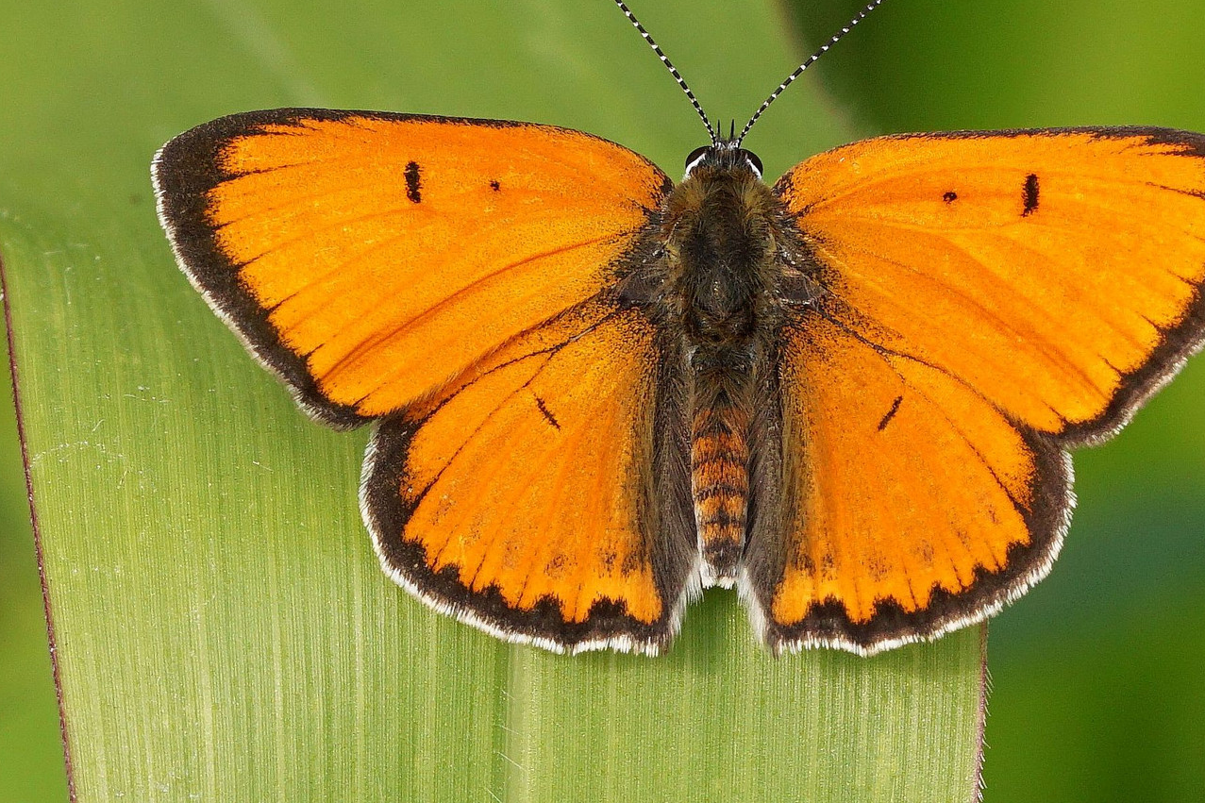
### What's the camera's distance to the orange butterfly?
around 52 mm

